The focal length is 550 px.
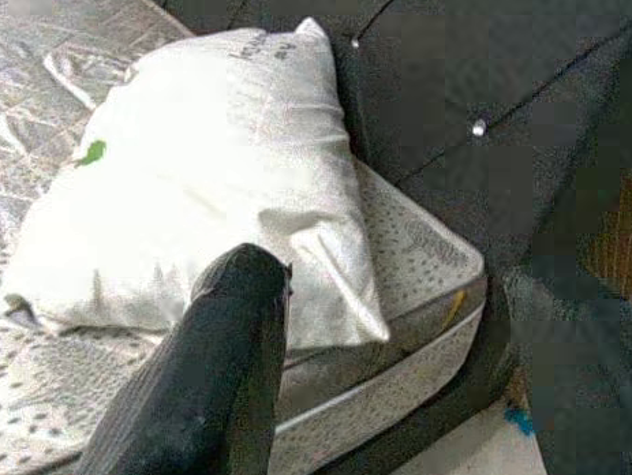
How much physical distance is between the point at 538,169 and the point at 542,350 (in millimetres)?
603

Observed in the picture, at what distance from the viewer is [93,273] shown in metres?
0.506

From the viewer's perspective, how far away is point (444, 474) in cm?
91.1

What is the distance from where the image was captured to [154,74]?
0.698m

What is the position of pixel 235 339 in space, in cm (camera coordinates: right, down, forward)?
(-1.0, 1.3, 7.0)

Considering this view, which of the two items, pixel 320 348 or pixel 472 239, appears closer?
pixel 320 348

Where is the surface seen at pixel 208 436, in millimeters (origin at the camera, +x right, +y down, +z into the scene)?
(-11, 21, 59)

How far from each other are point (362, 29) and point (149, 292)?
516mm

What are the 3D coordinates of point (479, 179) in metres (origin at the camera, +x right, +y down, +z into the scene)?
(0.212, -0.074, 0.708)

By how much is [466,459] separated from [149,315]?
0.668m

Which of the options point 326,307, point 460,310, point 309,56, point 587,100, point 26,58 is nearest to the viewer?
point 326,307

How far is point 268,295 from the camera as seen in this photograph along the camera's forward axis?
0.273 feet

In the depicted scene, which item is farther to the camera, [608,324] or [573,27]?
[573,27]

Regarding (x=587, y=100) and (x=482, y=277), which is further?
(x=482, y=277)

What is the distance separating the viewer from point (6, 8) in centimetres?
117.1

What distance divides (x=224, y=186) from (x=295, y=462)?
1.068 feet

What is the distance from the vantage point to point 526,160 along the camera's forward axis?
0.647m

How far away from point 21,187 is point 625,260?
959mm

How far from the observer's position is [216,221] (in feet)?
1.618

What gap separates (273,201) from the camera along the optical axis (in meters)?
0.502

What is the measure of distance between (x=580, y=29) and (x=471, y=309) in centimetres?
35.1

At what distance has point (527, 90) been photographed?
24.52 inches

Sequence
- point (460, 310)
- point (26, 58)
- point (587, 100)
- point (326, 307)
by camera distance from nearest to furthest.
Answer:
point (326, 307) → point (587, 100) → point (460, 310) → point (26, 58)
